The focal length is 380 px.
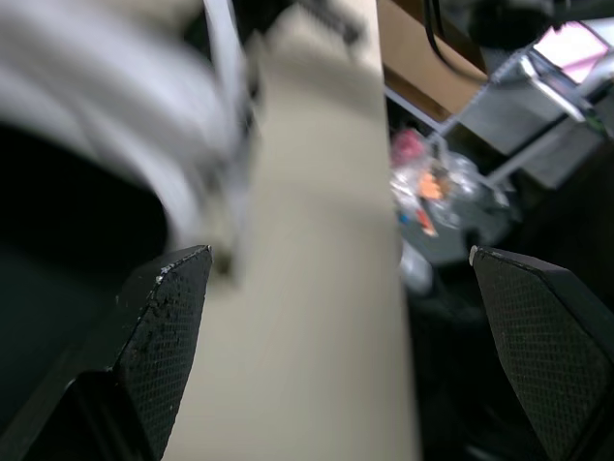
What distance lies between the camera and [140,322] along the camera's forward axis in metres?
0.062

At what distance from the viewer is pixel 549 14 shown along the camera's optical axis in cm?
28.6

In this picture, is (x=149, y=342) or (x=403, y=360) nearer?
(x=149, y=342)

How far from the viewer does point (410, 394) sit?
7.45 inches

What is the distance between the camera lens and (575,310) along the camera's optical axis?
0.212ft

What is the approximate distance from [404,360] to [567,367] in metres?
0.144

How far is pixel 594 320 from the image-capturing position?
0.205ft

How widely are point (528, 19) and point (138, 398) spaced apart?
1.175ft

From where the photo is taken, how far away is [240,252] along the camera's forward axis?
0.179 m

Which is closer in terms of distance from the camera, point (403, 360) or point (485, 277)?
point (485, 277)

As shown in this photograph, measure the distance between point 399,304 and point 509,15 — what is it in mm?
246

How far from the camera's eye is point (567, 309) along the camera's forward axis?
65 mm

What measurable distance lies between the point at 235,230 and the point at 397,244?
117mm

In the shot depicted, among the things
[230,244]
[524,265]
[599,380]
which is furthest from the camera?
[230,244]

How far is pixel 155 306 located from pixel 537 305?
72mm

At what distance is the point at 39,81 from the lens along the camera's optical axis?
125 millimetres

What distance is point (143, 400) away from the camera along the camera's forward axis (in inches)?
2.47

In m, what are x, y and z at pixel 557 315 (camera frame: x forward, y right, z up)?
(0.067, 0.045, -0.015)

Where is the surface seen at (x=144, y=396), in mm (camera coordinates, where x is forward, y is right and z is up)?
(63, -27, -28)

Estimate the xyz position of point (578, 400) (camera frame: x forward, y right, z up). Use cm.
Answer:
(6.2, 4.5, -2.8)

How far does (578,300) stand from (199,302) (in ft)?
0.262

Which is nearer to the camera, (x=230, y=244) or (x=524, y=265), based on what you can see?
(x=524, y=265)

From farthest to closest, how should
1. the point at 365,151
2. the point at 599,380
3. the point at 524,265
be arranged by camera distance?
the point at 365,151 → the point at 524,265 → the point at 599,380
